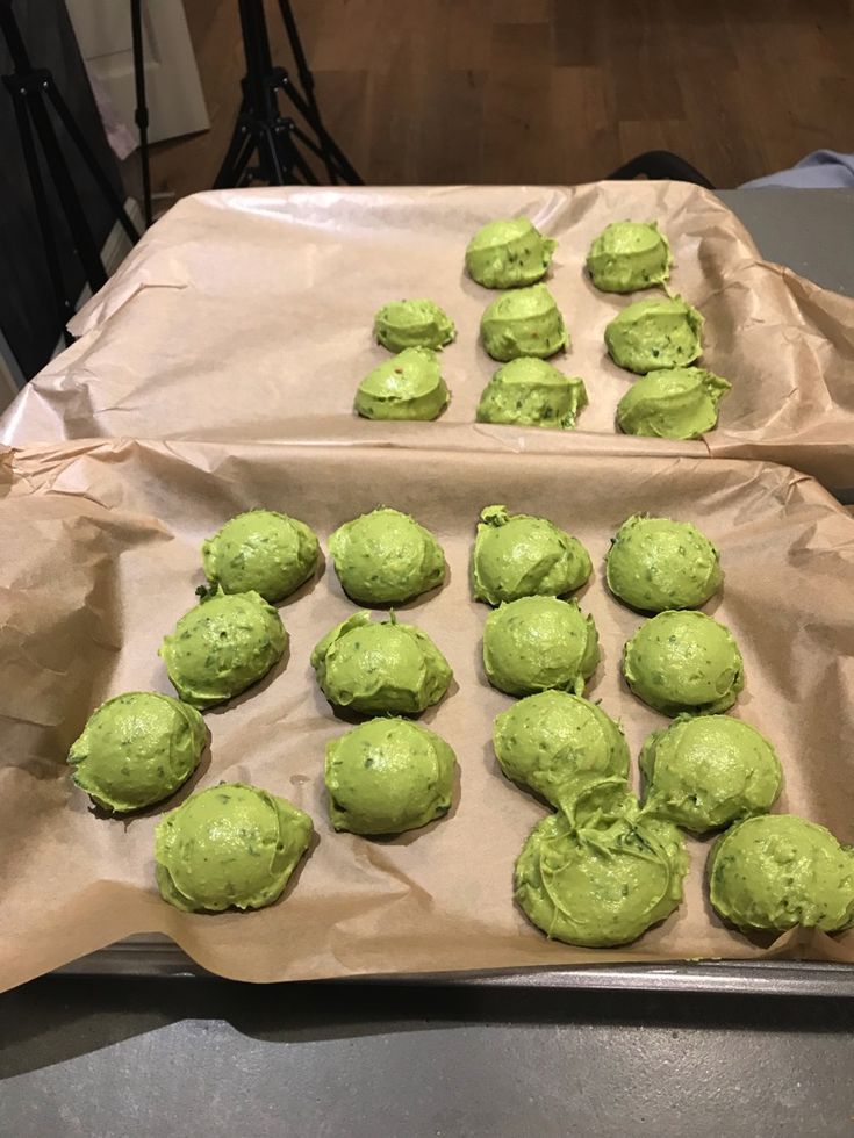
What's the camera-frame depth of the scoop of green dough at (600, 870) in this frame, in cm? 47.8 centimeters
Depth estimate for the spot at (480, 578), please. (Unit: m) 0.591 meters
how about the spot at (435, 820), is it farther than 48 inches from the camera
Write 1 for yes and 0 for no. 0
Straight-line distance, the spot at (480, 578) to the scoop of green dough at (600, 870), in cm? 15.8 centimeters
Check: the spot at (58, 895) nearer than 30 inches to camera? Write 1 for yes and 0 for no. 1
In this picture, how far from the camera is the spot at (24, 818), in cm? 51.4 centimeters
